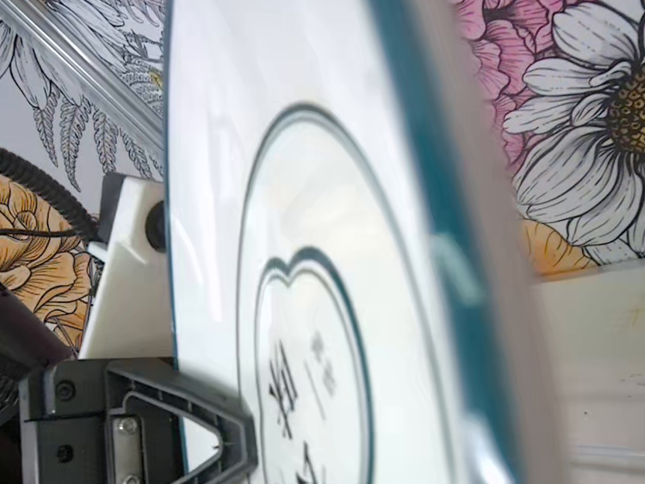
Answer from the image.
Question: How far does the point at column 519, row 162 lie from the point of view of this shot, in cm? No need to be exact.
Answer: Maybe 54 cm.

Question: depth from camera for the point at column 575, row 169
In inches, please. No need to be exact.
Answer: Close to 20 in.

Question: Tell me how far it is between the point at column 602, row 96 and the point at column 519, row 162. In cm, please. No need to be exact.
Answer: Estimated: 10 cm.

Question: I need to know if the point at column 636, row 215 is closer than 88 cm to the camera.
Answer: Yes.

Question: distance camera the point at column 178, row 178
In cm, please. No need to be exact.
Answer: Looks like 17 cm.

